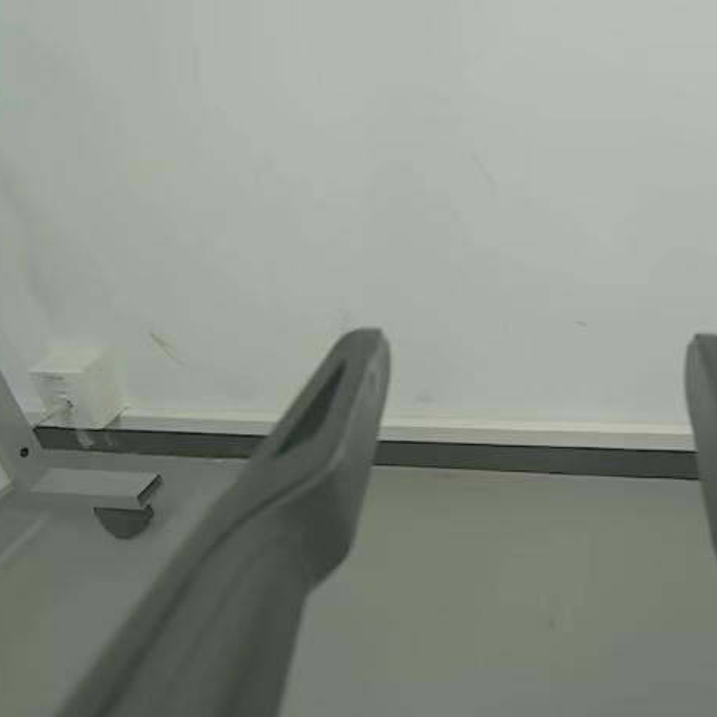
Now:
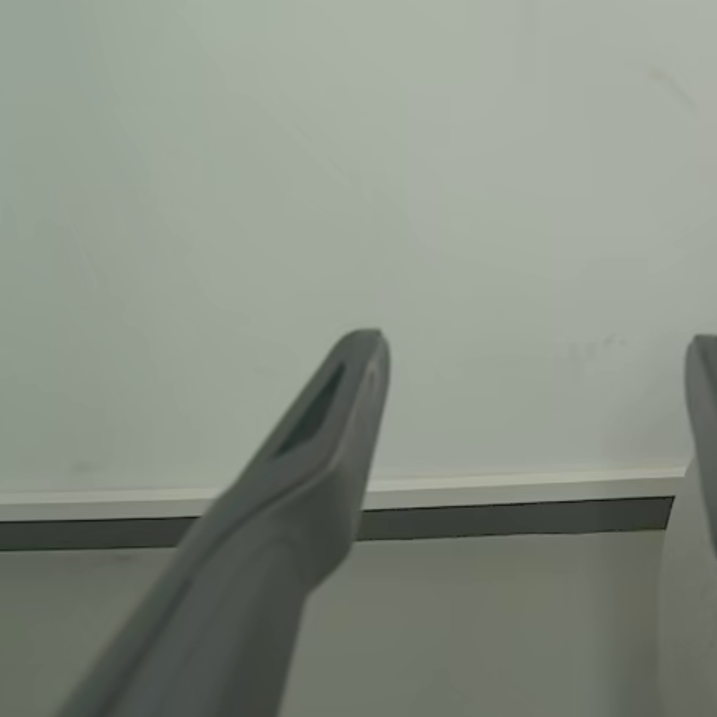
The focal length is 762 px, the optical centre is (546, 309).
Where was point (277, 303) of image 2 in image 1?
[592, 262]
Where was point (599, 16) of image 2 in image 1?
out of view
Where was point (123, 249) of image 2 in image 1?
[469, 215]
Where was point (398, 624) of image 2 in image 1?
[689, 551]
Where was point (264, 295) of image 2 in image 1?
[582, 255]
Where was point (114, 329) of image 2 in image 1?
[457, 283]
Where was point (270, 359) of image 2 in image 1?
[583, 311]
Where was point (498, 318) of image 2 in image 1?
out of view
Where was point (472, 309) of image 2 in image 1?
out of view
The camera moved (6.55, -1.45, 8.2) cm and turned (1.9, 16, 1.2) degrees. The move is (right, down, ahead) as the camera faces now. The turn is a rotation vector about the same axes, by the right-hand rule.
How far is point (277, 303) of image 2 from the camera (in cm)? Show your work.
In image 1: (592, 262)
Lens distortion: small
Without the rotation = (592, 262) rotated by (-1.9, -16, -1.2) degrees = (376, 288)
Parallax in x = 376 - 277 = 99 px
Pixels from centre = 376 - 546 = -170 px
Depth = (focal length * move right - pixels from centre * move ahead) / parallax = (762 * 6.55 - (-170) * 8.2) / 99 = (4991.1 - (-1394)) / 99 = 6385.1 / 99 = 64.5 cm
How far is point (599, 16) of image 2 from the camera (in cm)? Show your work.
In image 1: out of view, so can't triangulate
Estimated depth: about 54.4 cm
